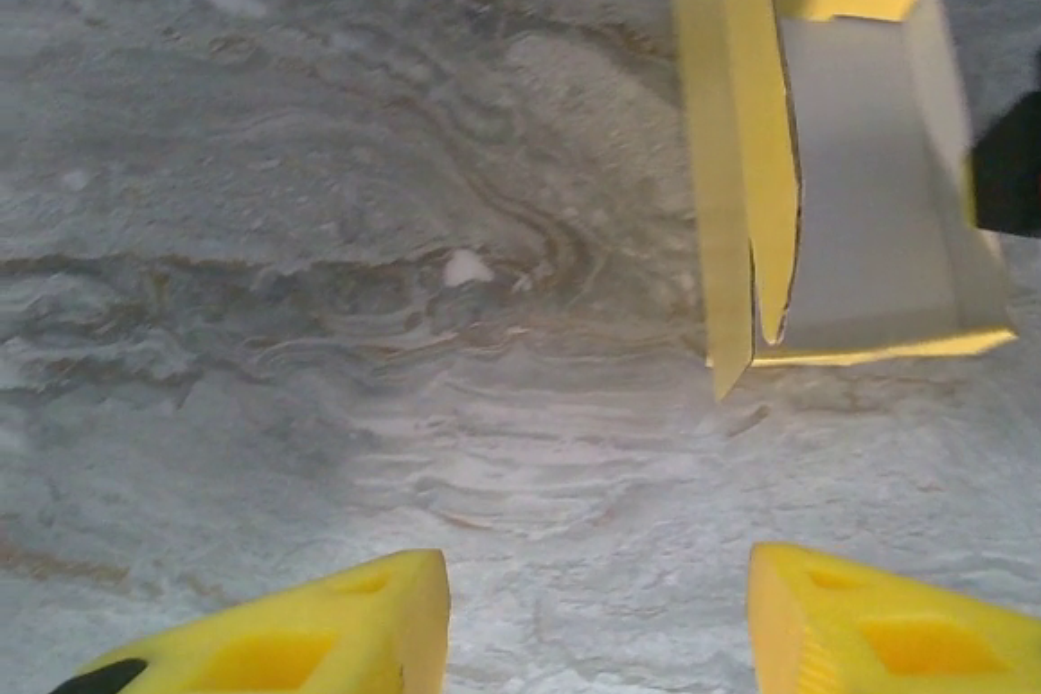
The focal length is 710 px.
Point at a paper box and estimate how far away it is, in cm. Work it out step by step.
Location: (872, 193)
Opposite edges: (689, 143), (965, 102)
Span in the image = sqrt((965 - 689)^2 + (143 - 102)^2) = 279 px
Physical span ≈ 14.7 cm
Depth = focal length * physical span / span in the image = 710 * 14.7 / 279 = 37.4 cm
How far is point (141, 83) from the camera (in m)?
0.330
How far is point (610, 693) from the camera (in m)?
0.289
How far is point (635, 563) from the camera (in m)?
0.304
